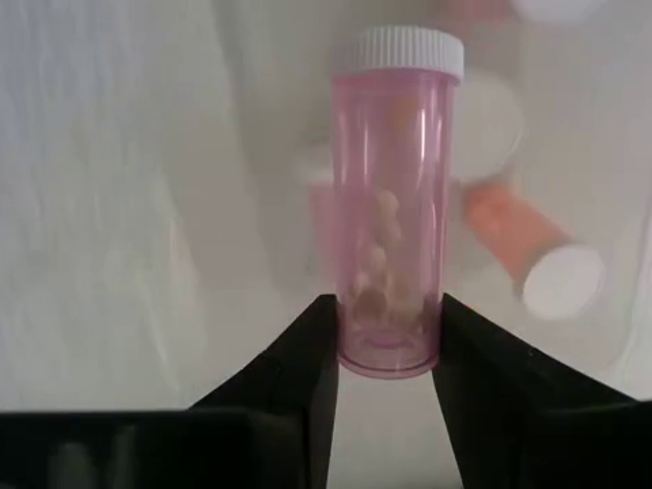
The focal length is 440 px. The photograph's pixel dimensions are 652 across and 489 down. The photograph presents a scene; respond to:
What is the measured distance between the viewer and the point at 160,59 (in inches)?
6.27

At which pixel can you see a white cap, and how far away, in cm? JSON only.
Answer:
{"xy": [395, 50], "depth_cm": 7.8}

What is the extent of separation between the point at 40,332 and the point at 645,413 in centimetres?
22.7

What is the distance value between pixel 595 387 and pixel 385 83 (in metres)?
0.060

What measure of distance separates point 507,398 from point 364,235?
1.53 inches

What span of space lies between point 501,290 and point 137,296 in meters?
0.165

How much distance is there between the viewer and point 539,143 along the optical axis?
7.00 inches

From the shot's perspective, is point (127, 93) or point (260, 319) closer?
point (127, 93)

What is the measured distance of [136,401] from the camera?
22.1 centimetres

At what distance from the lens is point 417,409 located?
0.232 meters

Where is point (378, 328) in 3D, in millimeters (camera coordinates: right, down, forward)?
(11, 17, 88)

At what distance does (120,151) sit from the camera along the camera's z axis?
172mm

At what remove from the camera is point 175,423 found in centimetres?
3.6

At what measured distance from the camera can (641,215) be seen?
0.193 m

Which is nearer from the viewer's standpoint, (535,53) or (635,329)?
(535,53)

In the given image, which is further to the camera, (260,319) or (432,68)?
(260,319)

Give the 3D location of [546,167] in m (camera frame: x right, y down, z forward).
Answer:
(0.093, -0.032, 0.182)

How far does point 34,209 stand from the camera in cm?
18.0

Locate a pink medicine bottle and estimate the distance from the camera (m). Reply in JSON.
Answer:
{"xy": [391, 204], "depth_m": 0.086}
